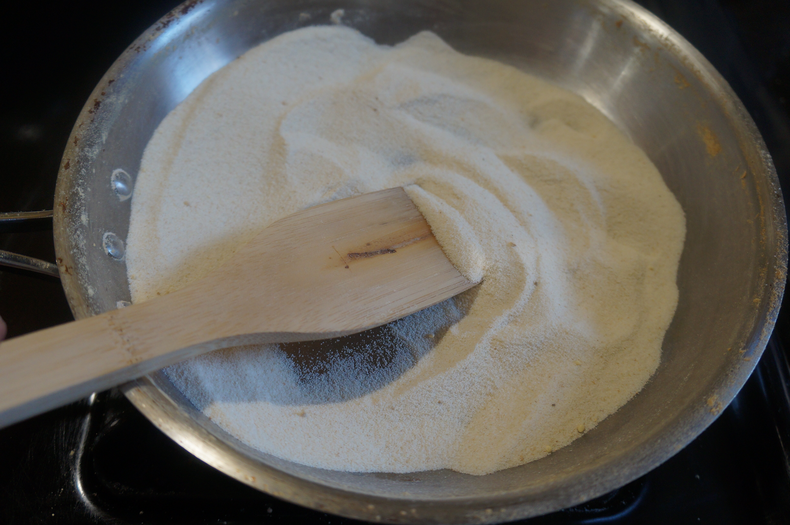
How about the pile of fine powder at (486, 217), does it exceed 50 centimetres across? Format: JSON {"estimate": false}
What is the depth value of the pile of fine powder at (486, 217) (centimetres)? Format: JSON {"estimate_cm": 22.8}
